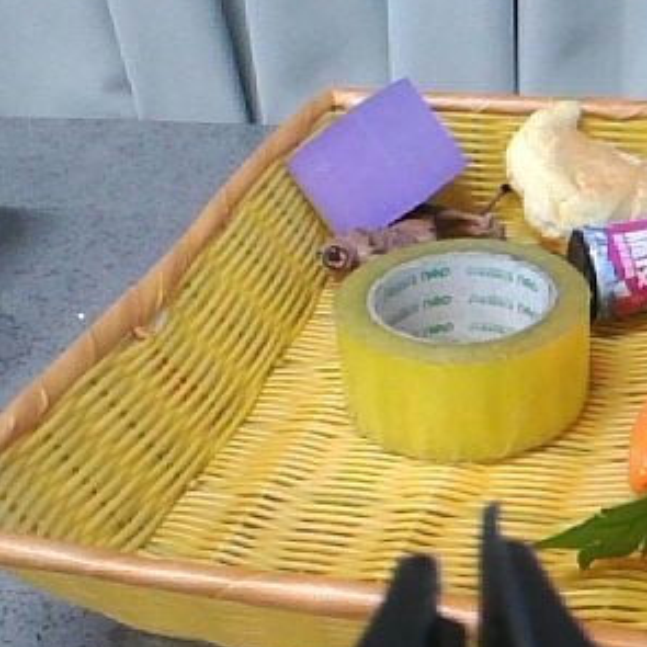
Q: To get to the tape in this view, which way must the yellow basket near [194, 404] slide, left or right?
A: right B: left
A: A: right
Q: Does the tape measure wider than 5 centimeters?
A: No B: Yes
A: B: Yes
